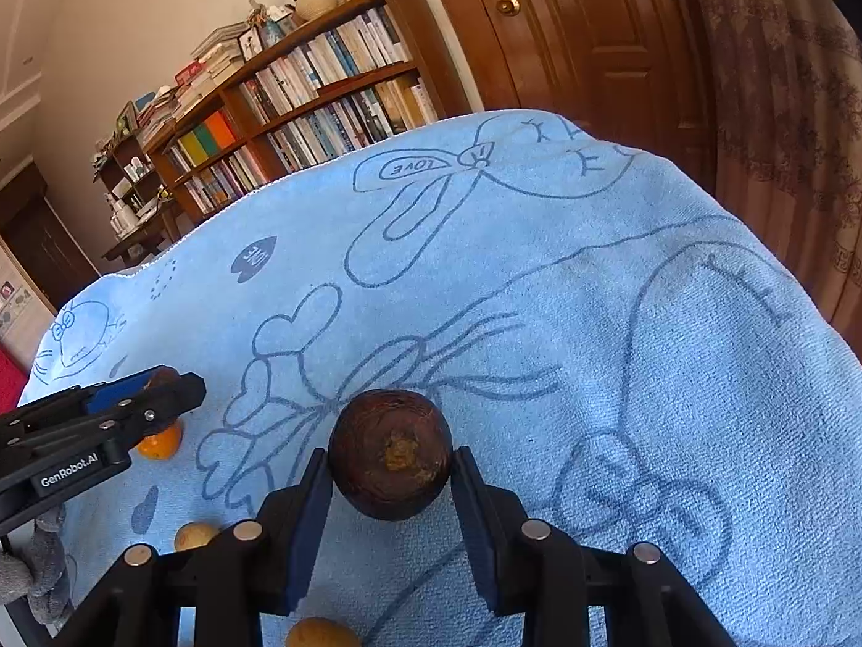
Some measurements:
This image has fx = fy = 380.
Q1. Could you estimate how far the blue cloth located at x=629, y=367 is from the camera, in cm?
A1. 13.7 cm.

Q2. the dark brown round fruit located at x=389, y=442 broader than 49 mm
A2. No.

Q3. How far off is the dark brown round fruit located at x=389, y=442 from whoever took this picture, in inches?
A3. 4.4 in.

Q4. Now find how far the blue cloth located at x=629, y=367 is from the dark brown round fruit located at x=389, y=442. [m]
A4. 0.106 m.

